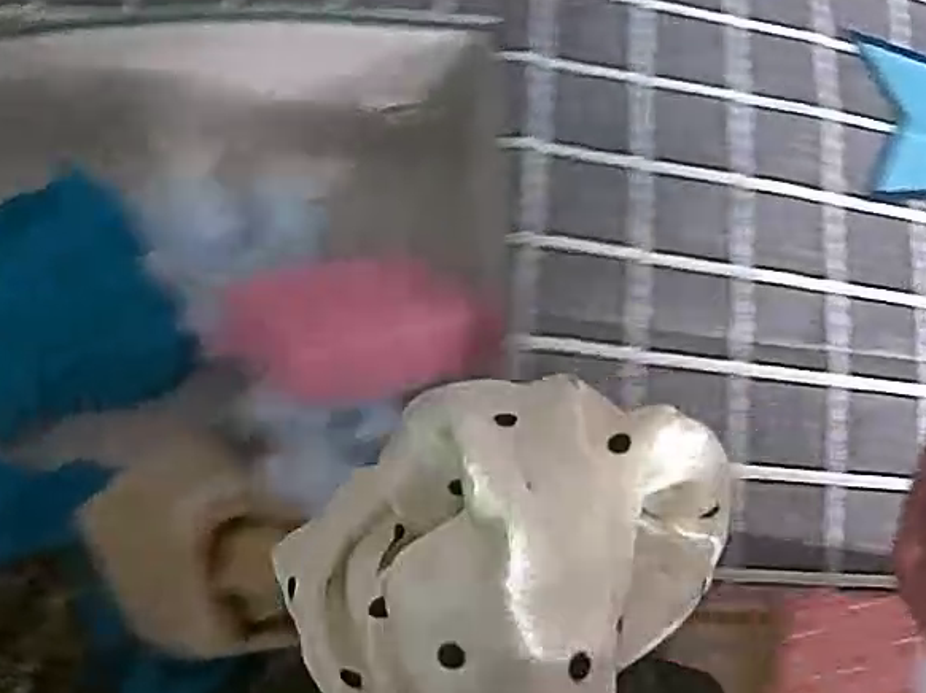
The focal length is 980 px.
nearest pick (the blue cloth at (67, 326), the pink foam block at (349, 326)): the pink foam block
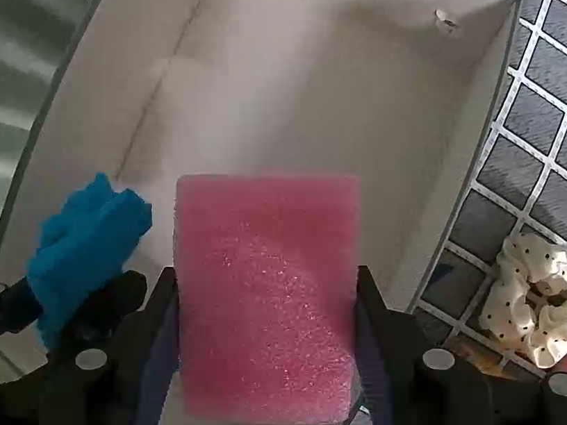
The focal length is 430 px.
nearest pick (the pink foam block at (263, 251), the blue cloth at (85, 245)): the pink foam block
